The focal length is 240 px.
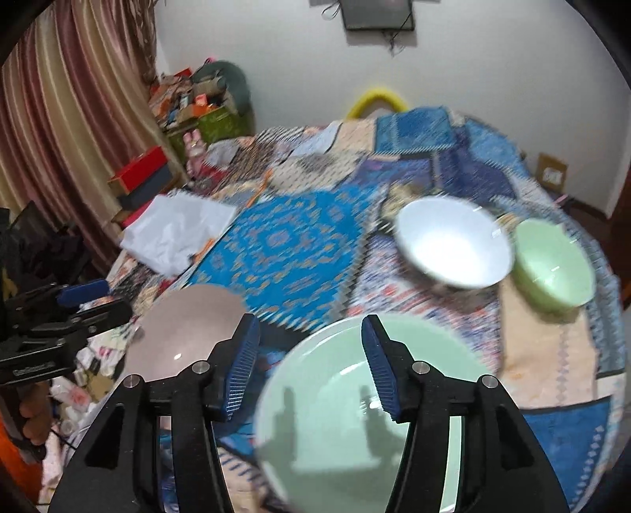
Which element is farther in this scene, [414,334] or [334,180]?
[334,180]

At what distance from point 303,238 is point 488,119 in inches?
60.44

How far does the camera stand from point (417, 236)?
273 mm

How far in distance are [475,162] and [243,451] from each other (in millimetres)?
676

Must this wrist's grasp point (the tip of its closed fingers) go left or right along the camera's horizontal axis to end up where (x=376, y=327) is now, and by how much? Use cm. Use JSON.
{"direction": "right", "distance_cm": 2.8}

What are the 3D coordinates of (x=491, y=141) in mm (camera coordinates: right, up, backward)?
(539, 353, -499)

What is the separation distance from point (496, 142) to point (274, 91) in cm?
144.3

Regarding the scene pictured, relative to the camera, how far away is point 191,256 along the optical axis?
54.1 cm

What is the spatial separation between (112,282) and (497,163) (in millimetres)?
1208

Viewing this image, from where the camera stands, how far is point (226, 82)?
4.143 ft

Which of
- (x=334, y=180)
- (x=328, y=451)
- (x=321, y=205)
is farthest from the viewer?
(x=334, y=180)

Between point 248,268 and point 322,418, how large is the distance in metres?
0.22

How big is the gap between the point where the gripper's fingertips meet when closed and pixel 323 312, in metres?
0.12

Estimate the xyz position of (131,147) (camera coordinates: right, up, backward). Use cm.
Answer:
(-122.1, 79.0, -121.1)

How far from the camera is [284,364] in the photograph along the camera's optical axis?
194 mm

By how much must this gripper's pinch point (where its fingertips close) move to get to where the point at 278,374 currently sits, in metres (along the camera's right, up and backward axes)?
(-0.026, -0.057, -0.058)

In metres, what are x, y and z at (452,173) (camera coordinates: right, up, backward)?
(0.324, 0.200, -0.453)

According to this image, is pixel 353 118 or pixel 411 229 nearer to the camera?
pixel 411 229

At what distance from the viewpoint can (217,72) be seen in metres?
1.22

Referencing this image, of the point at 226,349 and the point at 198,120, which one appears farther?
the point at 198,120

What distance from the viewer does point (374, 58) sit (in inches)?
40.01

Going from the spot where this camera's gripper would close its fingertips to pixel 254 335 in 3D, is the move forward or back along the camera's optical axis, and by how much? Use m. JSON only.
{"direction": "back", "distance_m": 0.023}

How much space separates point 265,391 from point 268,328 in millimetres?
84

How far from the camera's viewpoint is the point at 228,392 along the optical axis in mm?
69

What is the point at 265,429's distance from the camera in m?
0.16

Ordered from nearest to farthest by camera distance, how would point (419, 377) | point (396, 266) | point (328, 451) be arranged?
point (419, 377), point (328, 451), point (396, 266)

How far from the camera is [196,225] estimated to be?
0.66 m
